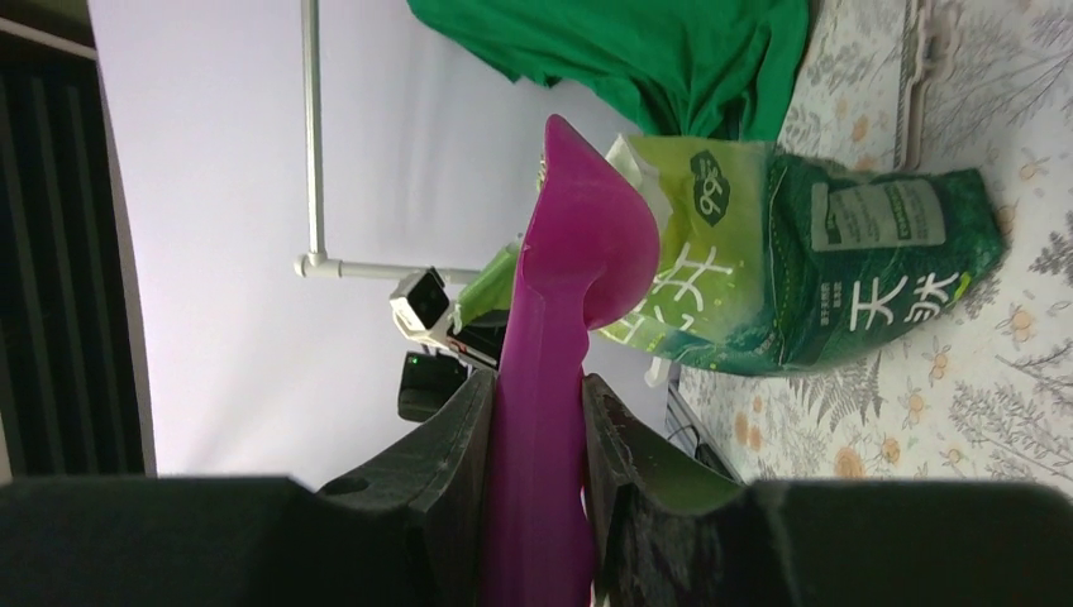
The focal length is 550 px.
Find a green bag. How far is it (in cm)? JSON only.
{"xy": [818, 256], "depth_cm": 30.7}
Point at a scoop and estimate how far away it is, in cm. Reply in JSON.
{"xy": [590, 243], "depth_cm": 16.4}
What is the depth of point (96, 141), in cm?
205.9
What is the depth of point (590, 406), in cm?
10.9
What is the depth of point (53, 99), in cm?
192.7
